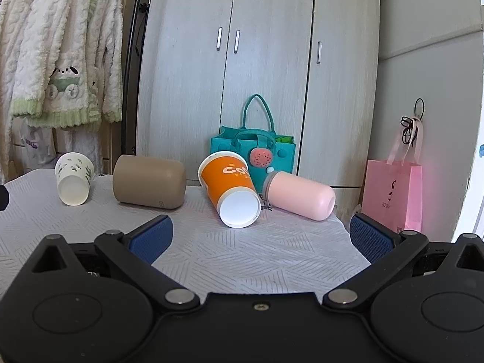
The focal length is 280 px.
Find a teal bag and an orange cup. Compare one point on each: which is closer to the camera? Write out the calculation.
Teal bag: pixel (274, 154), depth ≈ 95.7 cm
Orange cup: pixel (223, 173), depth ≈ 41.4 cm
Depths: 41.4 < 95.7
Answer: orange cup
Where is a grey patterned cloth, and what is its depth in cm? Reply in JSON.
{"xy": [286, 253], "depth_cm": 32.3}
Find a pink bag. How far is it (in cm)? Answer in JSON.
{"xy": [393, 196], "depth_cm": 88.9}
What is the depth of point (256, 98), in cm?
111.2
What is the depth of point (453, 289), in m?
0.049
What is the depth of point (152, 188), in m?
0.377
